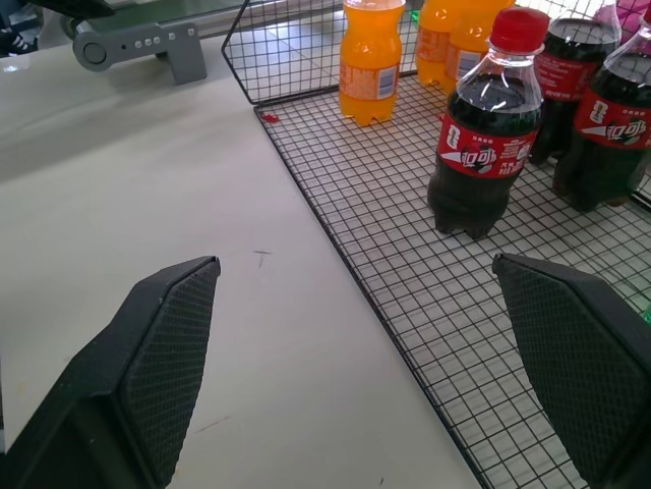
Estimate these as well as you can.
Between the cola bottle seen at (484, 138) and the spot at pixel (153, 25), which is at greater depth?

The spot at pixel (153, 25) is further away.

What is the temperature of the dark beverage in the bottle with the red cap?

The photo cannot show its temperature.

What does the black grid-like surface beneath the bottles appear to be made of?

It appears to be made of black metal wire.

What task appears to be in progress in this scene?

A gripper appears to be positioned to pick up or arrange beverage bottles.

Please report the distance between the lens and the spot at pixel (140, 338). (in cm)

Close to 6.4 cm.

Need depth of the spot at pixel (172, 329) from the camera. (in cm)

Roughly 7.2 cm.

